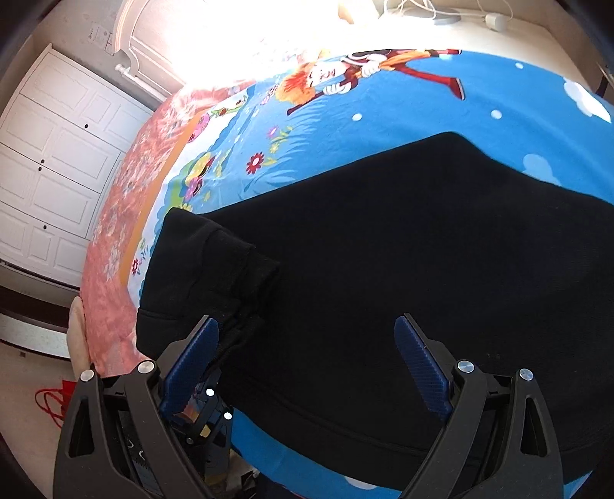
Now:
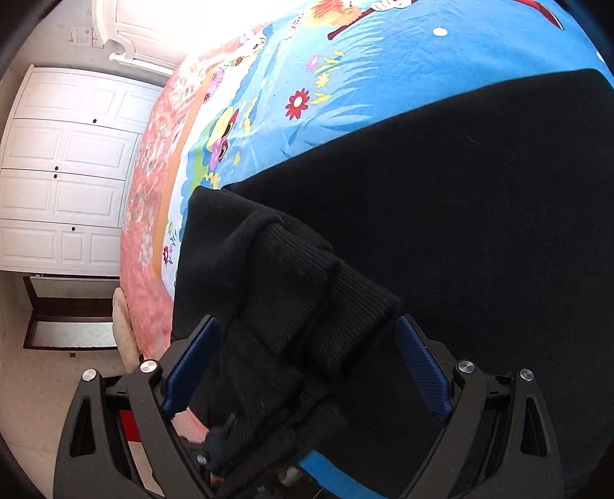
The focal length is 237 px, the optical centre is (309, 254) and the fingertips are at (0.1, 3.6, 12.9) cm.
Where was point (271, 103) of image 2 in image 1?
[238, 158]
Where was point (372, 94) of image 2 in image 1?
[299, 163]
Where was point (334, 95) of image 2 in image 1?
[278, 160]
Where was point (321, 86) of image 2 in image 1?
[272, 152]
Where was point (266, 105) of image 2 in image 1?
[234, 159]
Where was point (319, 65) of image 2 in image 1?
[275, 135]
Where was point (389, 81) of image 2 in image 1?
[312, 155]
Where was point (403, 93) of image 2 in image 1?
[317, 164]
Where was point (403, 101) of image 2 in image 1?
[316, 169]
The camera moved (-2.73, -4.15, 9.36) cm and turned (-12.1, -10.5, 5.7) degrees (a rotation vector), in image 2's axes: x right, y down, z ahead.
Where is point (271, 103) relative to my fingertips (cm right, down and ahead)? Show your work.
Same point in image 1: (238, 158)
Lens distortion: too large to triangulate
Depth by eye ≈ 23.8 cm
Right of the camera ≈ -4.5 cm
Down from the camera ≈ -18.0 cm
From the fingertips = (right, down, depth) − fingertips = (-4.5, -18.0, 23.8) − (0.1, 3.6, 12.9) = (-4.6, -21.6, 10.9) cm
Between the fingers? no
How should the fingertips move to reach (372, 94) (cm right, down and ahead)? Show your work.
Same point in image 1: (299, 163)
Lens distortion: too large to triangulate
Depth by eye ≈ 15.1 cm
Right of the camera ≈ 4.9 cm
Down from the camera ≈ -12.6 cm
From the fingertips = (right, down, depth) − fingertips = (4.9, -12.6, 15.1) − (0.1, 3.6, 12.9) = (4.8, -16.2, 2.2) cm
Between the fingers? no
